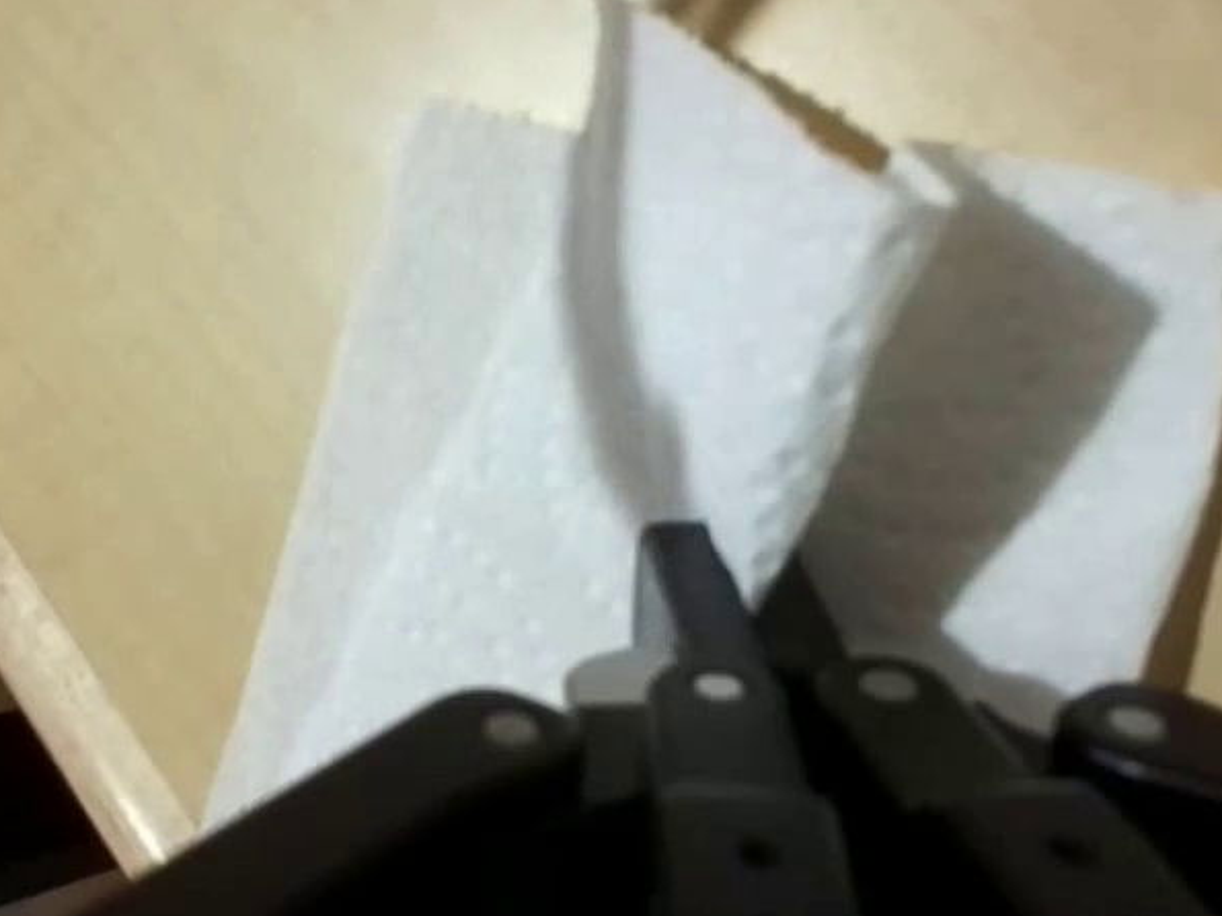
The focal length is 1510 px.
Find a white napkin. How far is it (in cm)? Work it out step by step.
Pixel: (689, 325)
Endpoints: (332, 386), (1157, 624)
Size in pixels = √((1157 - 332)² + (624 - 386)²) = 859 px
True size ≈ 10.2 cm
Depth = focal length × true size / size in pixels = 1510 × 10.2 / 859 = 17.9 cm
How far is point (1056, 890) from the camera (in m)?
0.09
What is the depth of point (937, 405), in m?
0.17
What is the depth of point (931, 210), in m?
0.15
